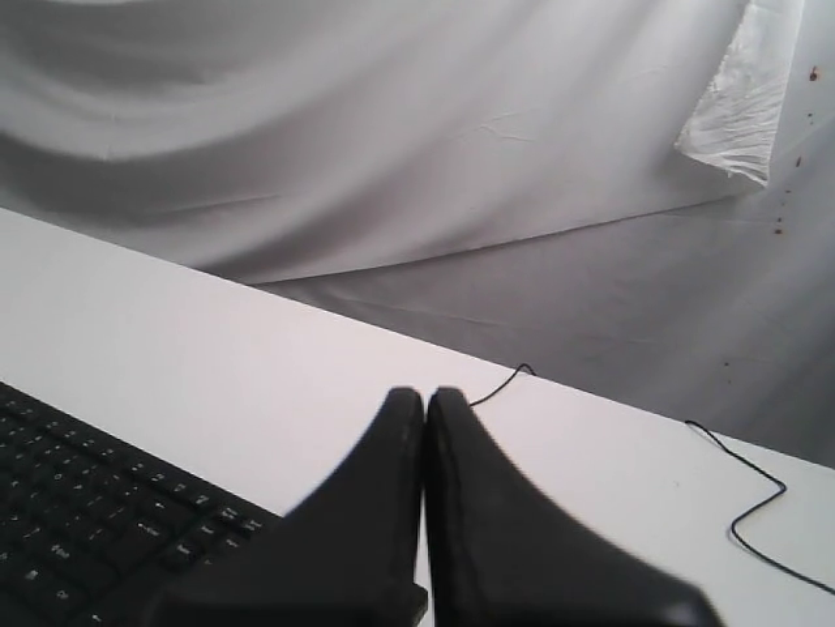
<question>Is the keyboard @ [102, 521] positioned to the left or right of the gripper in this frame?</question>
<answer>Left.</answer>
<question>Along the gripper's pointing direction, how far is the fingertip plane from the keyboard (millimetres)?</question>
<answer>215 millimeters.</answer>
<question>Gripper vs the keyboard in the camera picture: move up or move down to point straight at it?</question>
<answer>Down.</answer>
